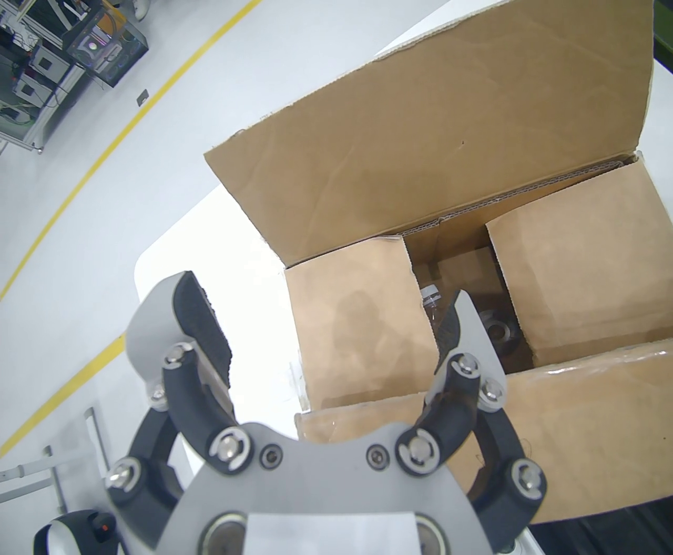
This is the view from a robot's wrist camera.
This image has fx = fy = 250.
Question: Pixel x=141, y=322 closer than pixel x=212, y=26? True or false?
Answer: true

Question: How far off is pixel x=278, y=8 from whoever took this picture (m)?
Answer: The distance from the camera to pixel x=278, y=8 is 1.40m.

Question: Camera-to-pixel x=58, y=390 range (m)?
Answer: The range from the camera to pixel x=58, y=390 is 1.59m.

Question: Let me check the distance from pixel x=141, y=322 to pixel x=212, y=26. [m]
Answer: The 3D distance between pixel x=141, y=322 and pixel x=212, y=26 comes to 2.43m.

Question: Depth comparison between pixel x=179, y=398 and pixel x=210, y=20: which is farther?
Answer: Comparing pixel x=210, y=20 and pixel x=179, y=398, the more distant object is pixel x=210, y=20.

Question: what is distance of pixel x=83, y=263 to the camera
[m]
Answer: Along the camera's viewing axis, pixel x=83, y=263 is 1.66m out.

